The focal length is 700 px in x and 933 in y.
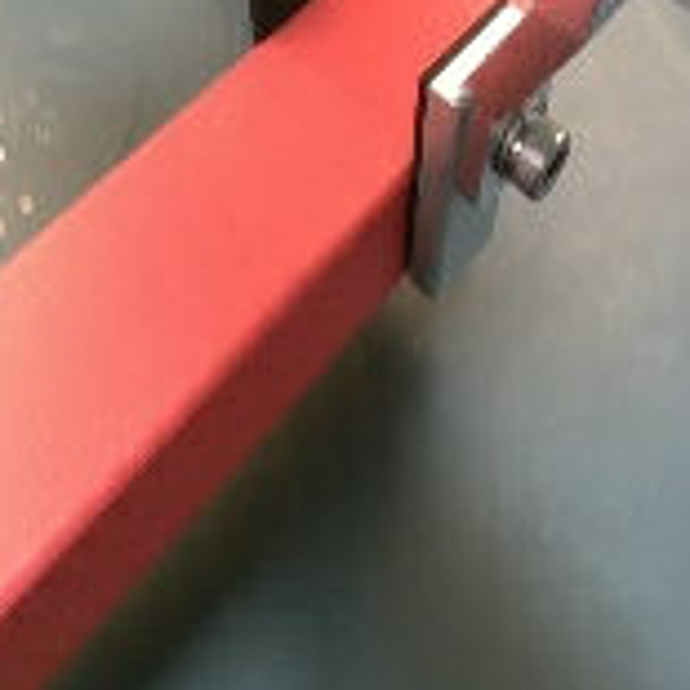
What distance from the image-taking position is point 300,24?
0.506 feet

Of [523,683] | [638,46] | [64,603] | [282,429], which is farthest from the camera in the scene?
[638,46]

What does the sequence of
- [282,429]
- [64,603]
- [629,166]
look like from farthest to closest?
1. [629,166]
2. [282,429]
3. [64,603]

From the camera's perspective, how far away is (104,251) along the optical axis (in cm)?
13.0

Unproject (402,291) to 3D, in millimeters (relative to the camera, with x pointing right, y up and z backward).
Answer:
(15, 10, -179)

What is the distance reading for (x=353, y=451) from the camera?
16.0 centimetres

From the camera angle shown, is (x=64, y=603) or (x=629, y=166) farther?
(x=629, y=166)

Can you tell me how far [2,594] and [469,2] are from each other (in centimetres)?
12.9

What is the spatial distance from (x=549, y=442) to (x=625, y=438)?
17mm

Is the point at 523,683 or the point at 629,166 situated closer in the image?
the point at 523,683

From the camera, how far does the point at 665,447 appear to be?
0.160 metres

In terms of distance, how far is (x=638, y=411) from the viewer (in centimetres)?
16.3

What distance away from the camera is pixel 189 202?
0.440 ft

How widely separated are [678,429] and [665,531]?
0.066ft

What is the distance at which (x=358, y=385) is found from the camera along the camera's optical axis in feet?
0.550

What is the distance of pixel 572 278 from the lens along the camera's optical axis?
18.0 cm

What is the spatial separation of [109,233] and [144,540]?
0.044 metres

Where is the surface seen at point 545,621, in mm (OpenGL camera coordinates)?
(41, -42, -144)

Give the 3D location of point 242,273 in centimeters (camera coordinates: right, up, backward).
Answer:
(-1.9, 1.0, -12.7)

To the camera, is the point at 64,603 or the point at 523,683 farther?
the point at 523,683

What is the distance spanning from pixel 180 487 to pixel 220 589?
29 mm

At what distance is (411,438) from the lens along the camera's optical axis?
161mm
